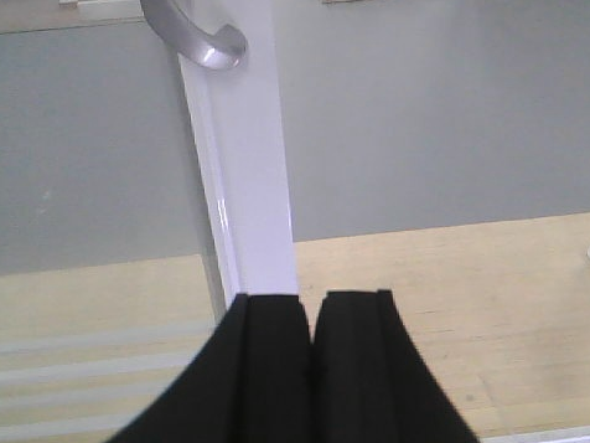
Query: depth of the curved silver handle located at 174,25
Use m. Reply in plain English.
Result: The camera is separated from the curved silver handle located at 174,25 by 0.42m.
Query: What is the range offset of point 382,117 behind point 241,98, in m? Reply in plain English.
Result: Depth-wise, point 382,117 exceeds point 241,98 by 1.36m.
Query: At what distance from the camera does point 547,36 appear, in m? Reply in plain English.
Result: The camera is separated from point 547,36 by 2.24m.
